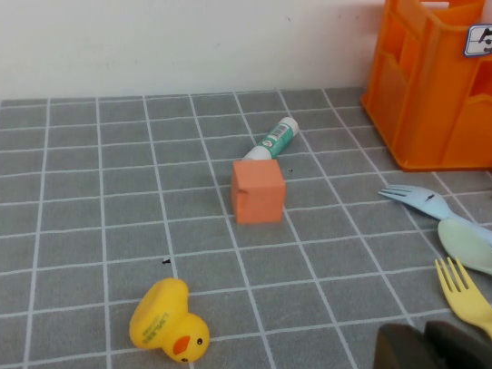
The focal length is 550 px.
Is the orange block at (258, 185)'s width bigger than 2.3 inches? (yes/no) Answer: no
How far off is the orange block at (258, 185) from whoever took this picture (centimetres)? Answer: 42.6 centimetres
